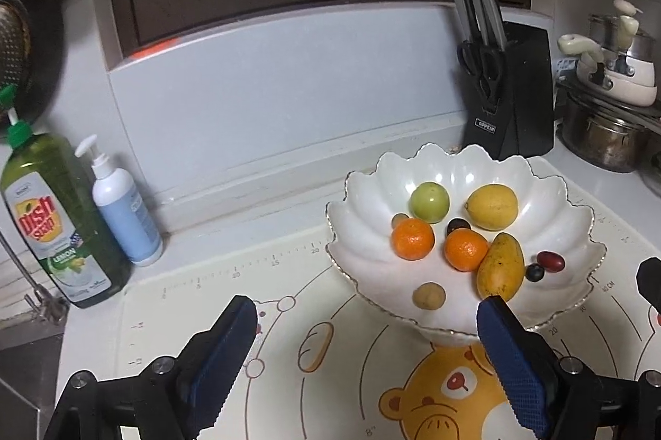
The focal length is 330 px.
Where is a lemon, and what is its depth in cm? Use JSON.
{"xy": [492, 207], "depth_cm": 34.6}
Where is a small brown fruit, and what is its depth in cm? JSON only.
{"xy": [429, 295], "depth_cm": 28.7}
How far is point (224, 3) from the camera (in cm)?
35.4
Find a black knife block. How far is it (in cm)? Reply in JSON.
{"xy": [514, 86], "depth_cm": 40.4}
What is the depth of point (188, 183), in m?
0.41
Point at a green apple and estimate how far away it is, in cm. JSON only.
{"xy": [429, 201], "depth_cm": 37.4}
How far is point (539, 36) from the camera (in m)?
0.38
